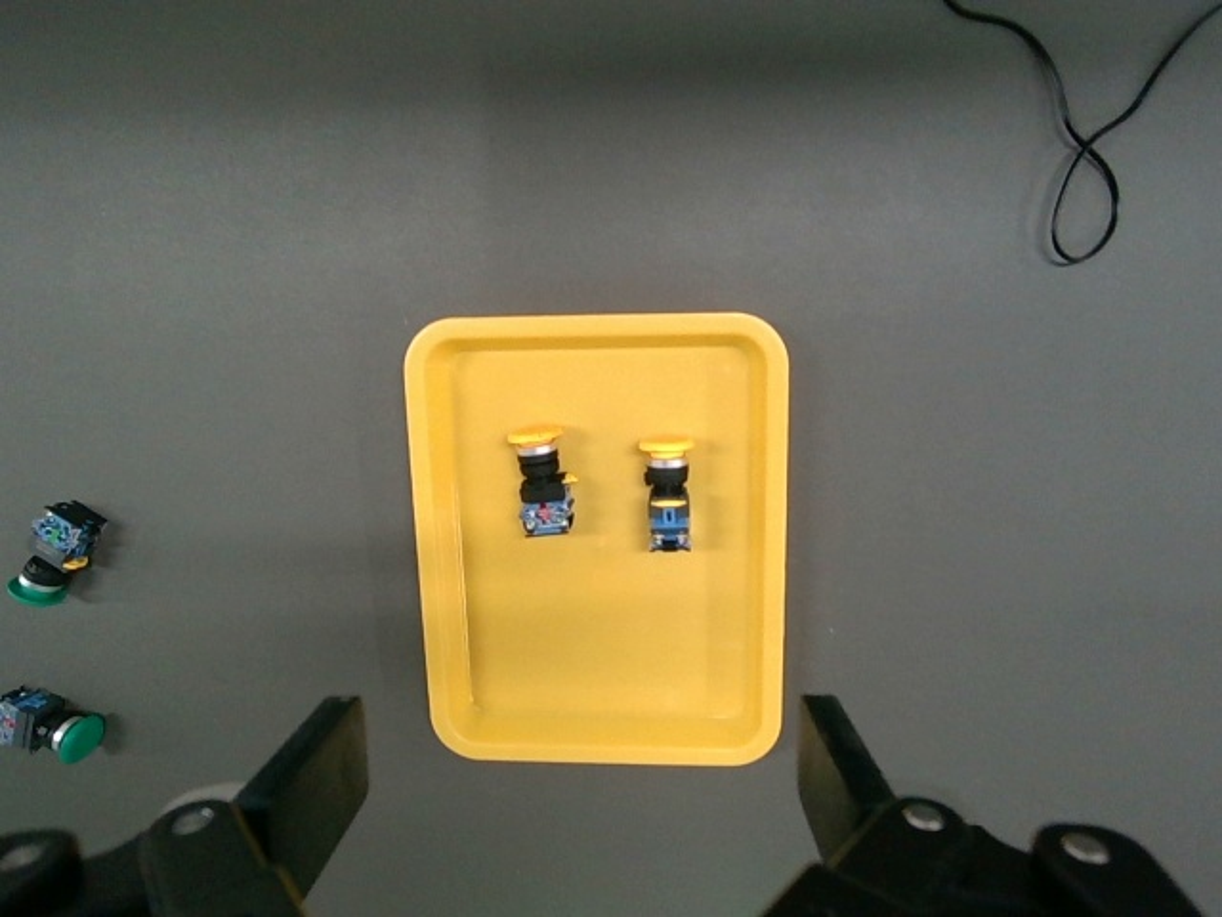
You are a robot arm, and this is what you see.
how wide the yellow tray seen at (x=436, y=556) is (centimeters)?
Answer: approximately 26.7 centimeters
Compute the depth of the yellow tray seen at (x=436, y=556) in camera coordinates. [centimeters]
Answer: approximately 54.5 centimeters
